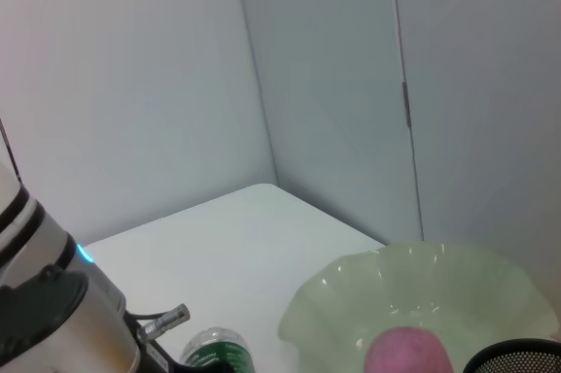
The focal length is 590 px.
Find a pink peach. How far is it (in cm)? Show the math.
Pixel: (409, 354)
Endpoints: (368, 349), (445, 349)
Apparent span = 445 − 368 = 77 px
Real span ≈ 5.7 cm
Depth = focal length × real span ÷ apparent span = 590 × 5.7 ÷ 77 = 43.7 cm
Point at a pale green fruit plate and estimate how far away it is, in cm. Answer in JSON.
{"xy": [422, 295], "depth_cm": 56.1}
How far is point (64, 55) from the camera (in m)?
0.786
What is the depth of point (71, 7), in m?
0.777
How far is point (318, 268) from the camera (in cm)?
67.5
